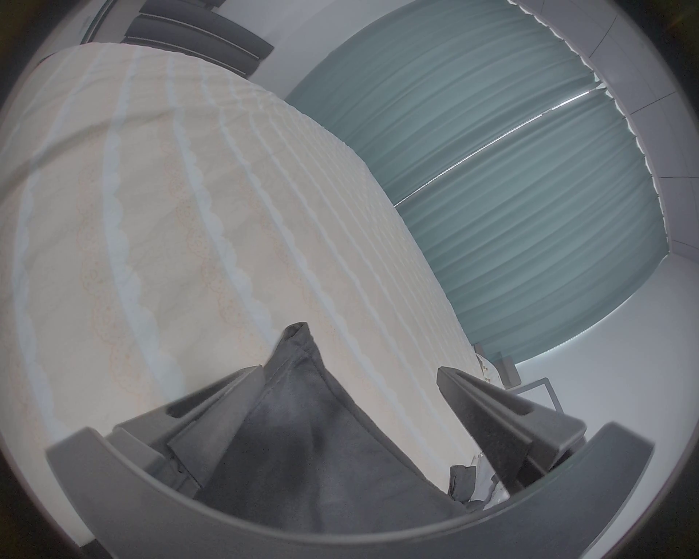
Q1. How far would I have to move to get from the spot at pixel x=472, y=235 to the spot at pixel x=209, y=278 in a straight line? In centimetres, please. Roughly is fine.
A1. 140

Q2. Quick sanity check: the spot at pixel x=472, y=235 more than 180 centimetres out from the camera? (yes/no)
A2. no

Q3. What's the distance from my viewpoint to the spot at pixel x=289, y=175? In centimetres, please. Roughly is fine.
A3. 27

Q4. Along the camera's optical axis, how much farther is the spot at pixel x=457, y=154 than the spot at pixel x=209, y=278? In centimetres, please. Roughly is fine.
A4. 87

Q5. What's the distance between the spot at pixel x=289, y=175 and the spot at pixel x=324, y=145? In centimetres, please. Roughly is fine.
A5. 39

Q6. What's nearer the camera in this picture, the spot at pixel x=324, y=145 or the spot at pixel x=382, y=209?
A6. spot at pixel x=324, y=145

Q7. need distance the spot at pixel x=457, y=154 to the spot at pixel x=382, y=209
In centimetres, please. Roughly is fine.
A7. 87

